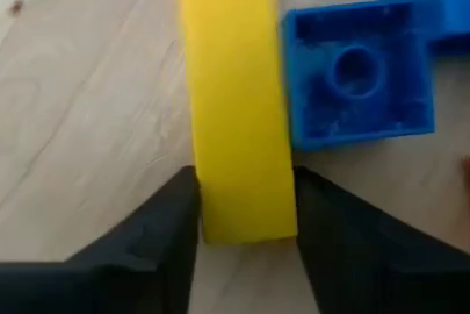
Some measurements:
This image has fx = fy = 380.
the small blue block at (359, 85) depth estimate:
9.0 cm.
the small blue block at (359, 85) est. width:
3.0 cm.
